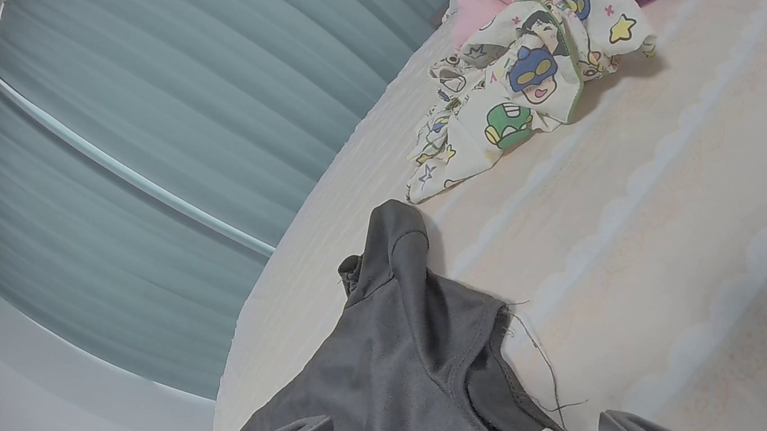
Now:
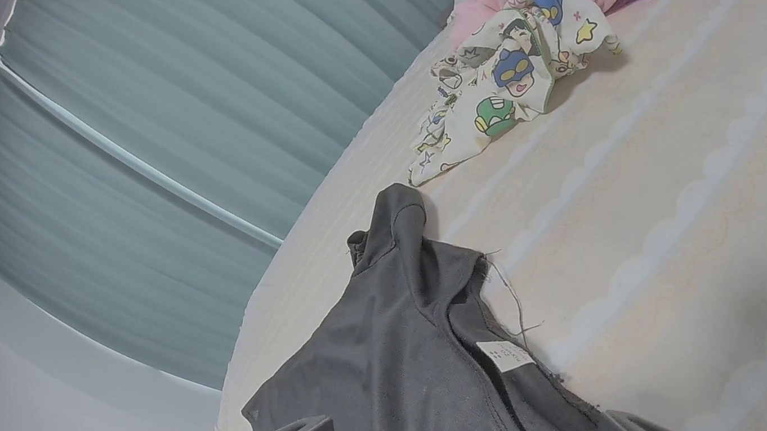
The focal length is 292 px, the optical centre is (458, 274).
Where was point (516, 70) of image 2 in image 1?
[536, 72]
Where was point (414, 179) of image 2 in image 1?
[413, 195]
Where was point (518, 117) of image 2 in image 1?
[536, 128]
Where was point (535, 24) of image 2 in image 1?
[560, 18]
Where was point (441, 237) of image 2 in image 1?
[448, 272]
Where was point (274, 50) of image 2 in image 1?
[263, 52]
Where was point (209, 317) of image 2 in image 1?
[201, 327]
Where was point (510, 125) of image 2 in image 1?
[526, 137]
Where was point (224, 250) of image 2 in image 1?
[215, 259]
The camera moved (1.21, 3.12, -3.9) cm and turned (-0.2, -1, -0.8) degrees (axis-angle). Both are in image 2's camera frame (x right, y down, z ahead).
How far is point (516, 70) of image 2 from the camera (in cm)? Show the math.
Match in image 1: (536, 72)
Lens distortion: too large to triangulate
Depth by eye ≈ 23.0 cm
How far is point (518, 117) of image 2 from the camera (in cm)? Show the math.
Match in image 1: (536, 128)
Lens distortion: too large to triangulate
Depth by eye ≈ 26.6 cm
